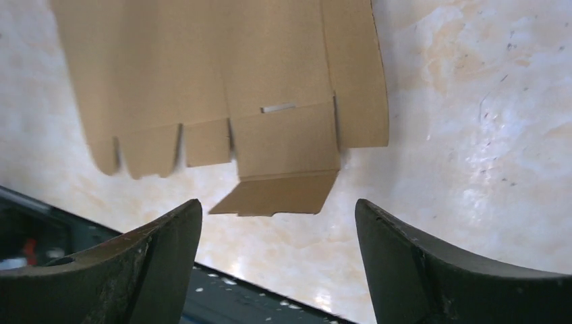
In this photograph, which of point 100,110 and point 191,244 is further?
point 100,110

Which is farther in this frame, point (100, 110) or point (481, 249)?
point (100, 110)

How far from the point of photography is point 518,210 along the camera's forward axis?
18.5cm

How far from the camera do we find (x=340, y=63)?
0.209 meters

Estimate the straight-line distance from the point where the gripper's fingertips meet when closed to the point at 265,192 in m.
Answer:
0.068

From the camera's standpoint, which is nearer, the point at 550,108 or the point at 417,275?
the point at 417,275

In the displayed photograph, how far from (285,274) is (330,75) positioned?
0.171 m

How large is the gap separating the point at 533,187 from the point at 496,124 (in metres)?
0.046

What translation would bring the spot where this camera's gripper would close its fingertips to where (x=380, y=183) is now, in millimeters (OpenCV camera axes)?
(73, -6, 65)

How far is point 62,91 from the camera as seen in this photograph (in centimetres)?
32.2

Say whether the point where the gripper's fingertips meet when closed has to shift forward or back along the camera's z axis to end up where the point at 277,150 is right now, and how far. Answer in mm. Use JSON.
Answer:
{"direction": "forward", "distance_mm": 90}

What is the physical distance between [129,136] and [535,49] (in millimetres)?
334

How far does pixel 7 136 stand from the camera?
0.374 metres

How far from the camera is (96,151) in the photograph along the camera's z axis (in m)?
0.318

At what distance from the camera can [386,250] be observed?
10.5 centimetres

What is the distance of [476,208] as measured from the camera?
19.4cm

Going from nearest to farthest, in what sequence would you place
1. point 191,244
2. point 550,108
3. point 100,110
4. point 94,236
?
point 191,244, point 550,108, point 100,110, point 94,236

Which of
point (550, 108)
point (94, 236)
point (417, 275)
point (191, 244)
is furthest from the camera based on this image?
point (94, 236)

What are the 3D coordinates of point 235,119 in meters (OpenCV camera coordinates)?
(-0.044, -0.038, 0.249)

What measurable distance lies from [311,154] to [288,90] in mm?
52

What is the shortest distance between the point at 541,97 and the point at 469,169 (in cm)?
5.7

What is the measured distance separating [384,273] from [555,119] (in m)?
0.154

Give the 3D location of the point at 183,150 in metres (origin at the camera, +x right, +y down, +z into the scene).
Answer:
(-0.097, -0.013, 0.275)

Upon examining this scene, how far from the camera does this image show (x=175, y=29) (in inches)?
10.00

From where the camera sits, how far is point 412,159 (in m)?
0.203

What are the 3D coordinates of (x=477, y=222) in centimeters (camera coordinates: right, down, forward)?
(12.9, 4.0, 19.5)

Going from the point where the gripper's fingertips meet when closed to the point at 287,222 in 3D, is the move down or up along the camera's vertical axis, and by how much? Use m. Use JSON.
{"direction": "down", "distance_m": 0.029}
